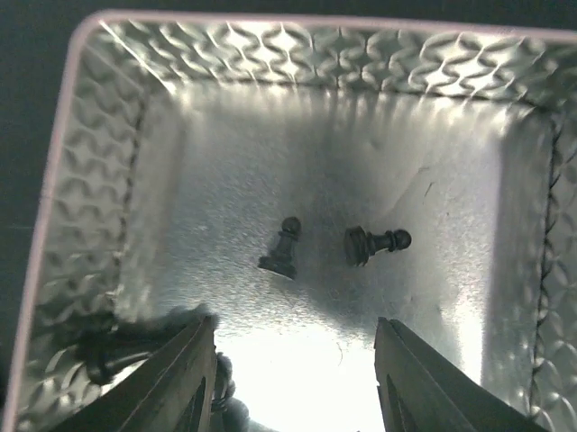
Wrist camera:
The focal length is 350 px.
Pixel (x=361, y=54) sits 11.8 cm from the camera.
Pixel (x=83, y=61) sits 11.5 cm from the camera.
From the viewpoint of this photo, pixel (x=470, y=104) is 13.9 cm away.
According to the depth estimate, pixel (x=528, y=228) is 13.5 cm from the camera.
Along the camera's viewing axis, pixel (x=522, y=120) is 13.7 cm out.
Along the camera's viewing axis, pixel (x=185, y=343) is 7.6 cm out.
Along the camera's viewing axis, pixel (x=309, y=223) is 14.5 cm out.
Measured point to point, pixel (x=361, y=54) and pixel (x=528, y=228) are 9.2 cm apart.
